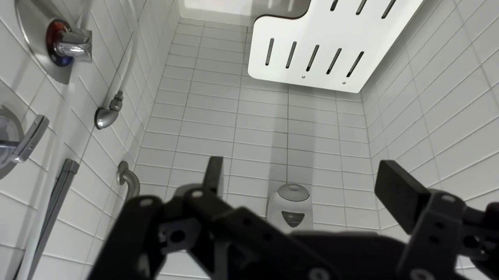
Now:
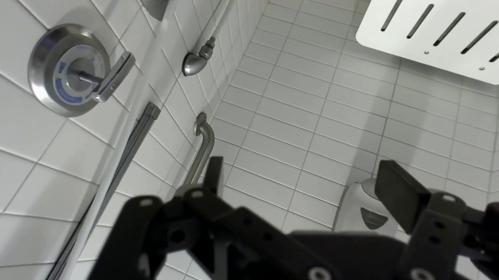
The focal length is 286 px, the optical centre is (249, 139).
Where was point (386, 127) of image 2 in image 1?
[289, 141]
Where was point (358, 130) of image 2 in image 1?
[268, 148]
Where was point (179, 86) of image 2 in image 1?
[95, 140]
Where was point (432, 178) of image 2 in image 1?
[332, 174]
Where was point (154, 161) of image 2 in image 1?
[80, 217]
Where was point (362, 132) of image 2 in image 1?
[271, 149]
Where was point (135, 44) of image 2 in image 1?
[44, 108]
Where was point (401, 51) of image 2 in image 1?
[285, 78]
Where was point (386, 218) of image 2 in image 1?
[303, 215]
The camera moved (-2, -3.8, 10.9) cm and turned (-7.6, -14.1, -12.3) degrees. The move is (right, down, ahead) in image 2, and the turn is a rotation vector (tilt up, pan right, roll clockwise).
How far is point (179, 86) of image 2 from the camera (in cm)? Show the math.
Match in image 1: (95, 140)
Lens distortion: small
Without the rotation = (95, 140) rotated by (7.6, 14.1, 12.3) degrees = (182, 80)
Parallax in y = 80 - 86 = -6 px, too small to triangulate
Depth ≈ 73.3 cm
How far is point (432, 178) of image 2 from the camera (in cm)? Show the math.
Match in image 1: (332, 174)
Lens distortion: small
Without the rotation = (332, 174) rotated by (7.6, 14.1, 12.3) degrees = (407, 164)
Parallax in x = 407 - 432 = -25 px
Pixels from centre = 407 - 249 = 158 px
Depth = (focal length * move right - pixels from centre * move ahead) / parallax = (286 * (-2) - 158 * 10.9) / (-25) = (-572 - 1722.2) / (-25) = -2294.2 / (-25) = 91.8 cm
